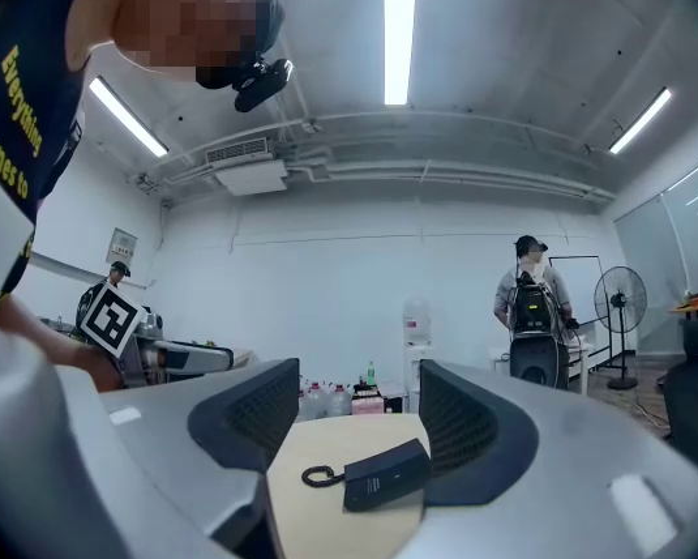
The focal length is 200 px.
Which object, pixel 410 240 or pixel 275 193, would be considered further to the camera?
pixel 275 193

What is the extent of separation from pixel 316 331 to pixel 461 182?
247.0cm

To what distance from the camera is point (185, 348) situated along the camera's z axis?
192 millimetres

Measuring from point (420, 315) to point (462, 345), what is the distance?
0.676m

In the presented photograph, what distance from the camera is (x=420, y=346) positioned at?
5.978 feet

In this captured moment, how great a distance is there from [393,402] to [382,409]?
7.79 inches

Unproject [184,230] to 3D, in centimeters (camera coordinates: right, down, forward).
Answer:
(-281.5, -78.9, 277.1)

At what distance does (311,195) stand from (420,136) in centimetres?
163.1

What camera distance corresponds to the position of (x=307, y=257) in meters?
2.383

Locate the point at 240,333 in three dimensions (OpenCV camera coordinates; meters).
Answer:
(-1.340, 0.680, 2.264)

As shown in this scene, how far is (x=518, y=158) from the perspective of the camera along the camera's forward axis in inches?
82.60

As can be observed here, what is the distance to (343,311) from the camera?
7.198 feet

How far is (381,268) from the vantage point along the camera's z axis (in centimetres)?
225.2

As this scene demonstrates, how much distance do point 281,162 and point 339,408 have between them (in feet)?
8.565

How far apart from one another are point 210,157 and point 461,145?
11.068 ft

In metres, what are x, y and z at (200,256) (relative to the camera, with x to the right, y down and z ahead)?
(-2.256, -0.316, 2.598)

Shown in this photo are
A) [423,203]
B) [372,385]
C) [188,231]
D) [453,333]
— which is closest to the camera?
[372,385]

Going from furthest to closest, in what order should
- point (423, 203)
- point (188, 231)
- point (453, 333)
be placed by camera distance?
point (188, 231) → point (423, 203) → point (453, 333)

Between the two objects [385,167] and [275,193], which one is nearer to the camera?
[385,167]

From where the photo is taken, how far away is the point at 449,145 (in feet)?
7.427

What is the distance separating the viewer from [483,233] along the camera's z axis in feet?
7.195

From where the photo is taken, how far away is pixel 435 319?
2.061 metres

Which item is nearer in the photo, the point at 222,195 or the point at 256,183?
the point at 256,183
